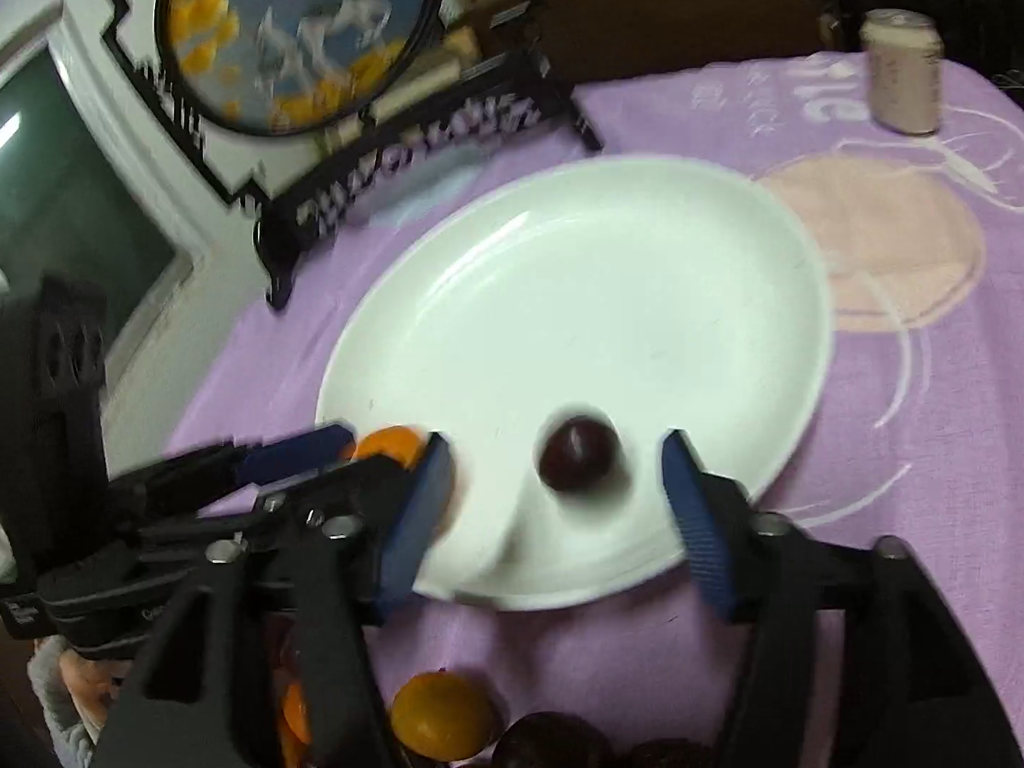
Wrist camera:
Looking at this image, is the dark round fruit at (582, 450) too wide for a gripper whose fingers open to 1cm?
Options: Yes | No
Yes

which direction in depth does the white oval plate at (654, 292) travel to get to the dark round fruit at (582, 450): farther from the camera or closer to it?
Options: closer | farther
closer

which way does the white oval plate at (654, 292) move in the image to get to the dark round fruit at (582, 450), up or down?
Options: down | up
down

